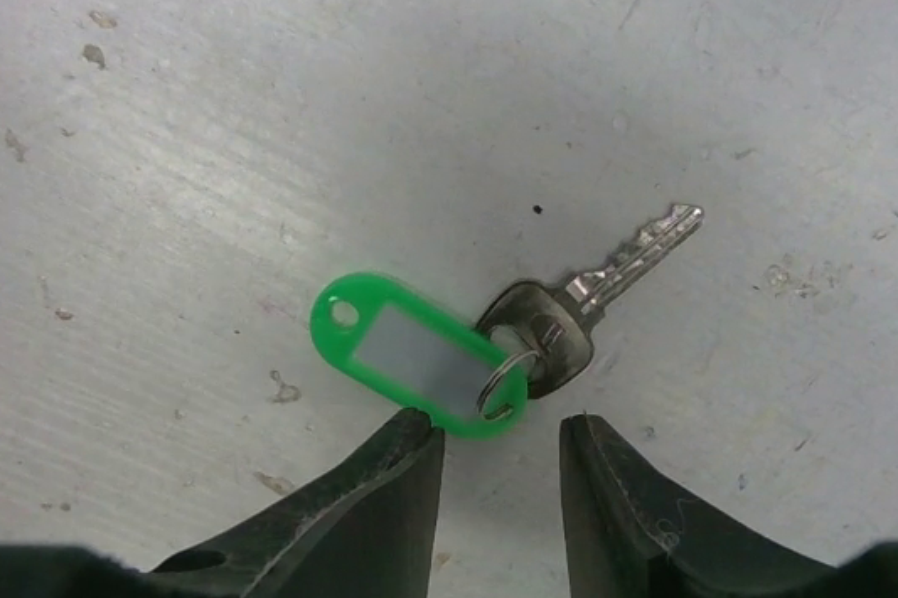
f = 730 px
If a robot mixed up left and right and fetched what it thought was the left one of the bare silver key near (555, 315) and the green-tagged key near (405, 349) in this image, which would it bring, the green-tagged key near (405, 349) or the bare silver key near (555, 315)?
1) the green-tagged key
2) the bare silver key
2
To shift the view from the bare silver key near (555, 315) toward the green-tagged key near (405, 349), should the camera pan right or left?
1) right
2) left
2
